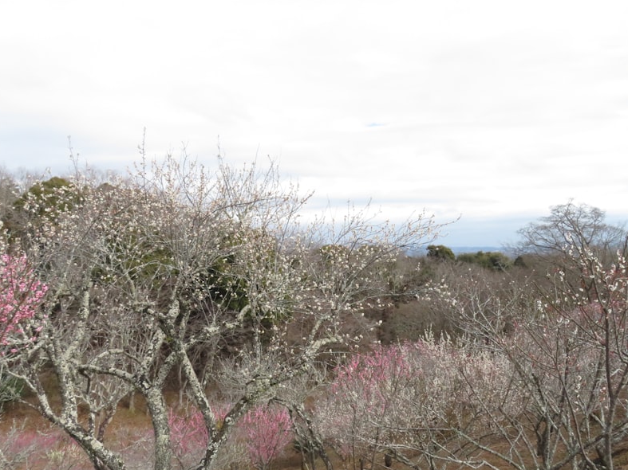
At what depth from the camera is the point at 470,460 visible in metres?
6.36

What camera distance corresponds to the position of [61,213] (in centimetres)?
839

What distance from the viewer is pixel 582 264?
437cm

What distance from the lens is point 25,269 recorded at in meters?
5.39

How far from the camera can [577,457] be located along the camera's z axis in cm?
614

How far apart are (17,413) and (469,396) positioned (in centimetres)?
1941

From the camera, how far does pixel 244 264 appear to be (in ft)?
27.1

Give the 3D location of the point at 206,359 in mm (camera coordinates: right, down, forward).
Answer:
(-5005, 5832, 21514)

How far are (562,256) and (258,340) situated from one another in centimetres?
496

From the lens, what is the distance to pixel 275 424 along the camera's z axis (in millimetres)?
13024

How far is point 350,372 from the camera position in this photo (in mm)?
11996

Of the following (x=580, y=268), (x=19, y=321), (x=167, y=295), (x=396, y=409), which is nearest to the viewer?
(x=580, y=268)

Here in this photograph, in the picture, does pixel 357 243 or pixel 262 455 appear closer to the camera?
pixel 357 243

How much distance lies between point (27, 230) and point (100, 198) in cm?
187

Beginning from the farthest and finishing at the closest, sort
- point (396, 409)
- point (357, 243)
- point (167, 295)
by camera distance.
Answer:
point (167, 295), point (396, 409), point (357, 243)

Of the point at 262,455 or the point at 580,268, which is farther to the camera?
the point at 262,455

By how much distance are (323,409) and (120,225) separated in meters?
9.10

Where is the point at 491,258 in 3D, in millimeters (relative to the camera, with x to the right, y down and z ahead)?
(13947, 1878, 36010)

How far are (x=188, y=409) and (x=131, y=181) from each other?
42.2 feet

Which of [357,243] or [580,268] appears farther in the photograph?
[357,243]

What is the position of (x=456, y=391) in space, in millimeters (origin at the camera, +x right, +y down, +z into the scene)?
(3220, 3557, 10333)

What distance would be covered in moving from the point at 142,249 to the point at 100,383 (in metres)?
3.70

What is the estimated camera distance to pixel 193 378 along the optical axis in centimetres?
723
